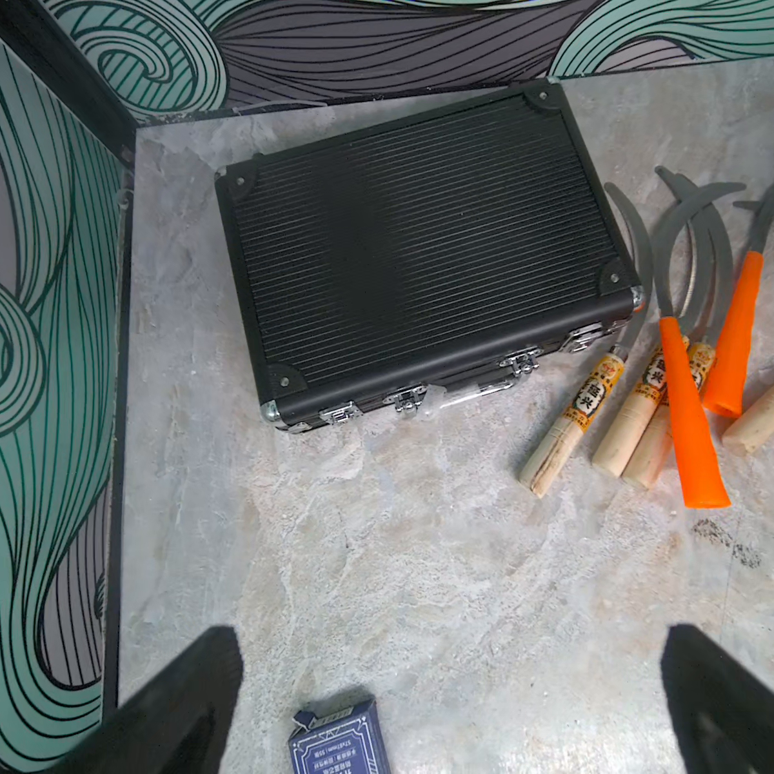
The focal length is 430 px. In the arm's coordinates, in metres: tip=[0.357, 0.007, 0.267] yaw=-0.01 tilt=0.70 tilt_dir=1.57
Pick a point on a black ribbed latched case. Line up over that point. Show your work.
Black ribbed latched case: pixel (428, 253)
Where the gripper would land: (452, 542)
Gap right in the picture: about -0.016 m
Gap up in the picture: about 0.203 m
Picture right, in the arm's axes = (cos(yaw), sin(yaw)) = (cos(-0.01), sin(-0.01)) = (1.000, -0.010)
Picture up, in the arm's axes = (-sin(yaw), cos(yaw)) = (0.010, 1.000)
Move = gap right * picture right + gap up * picture up = -0.016 * (1.000, -0.010) + 0.203 * (0.010, 1.000) = (-0.014, 0.203) m
New position = tip + move = (0.357, 0.007) + (-0.014, 0.203) = (0.343, 0.210) m
Distance to move = sqrt((-0.014)^2 + 0.203^2) = 0.203 m
Lined up before the move (within 0.02 m)? 0.203 >= 0.02, so no
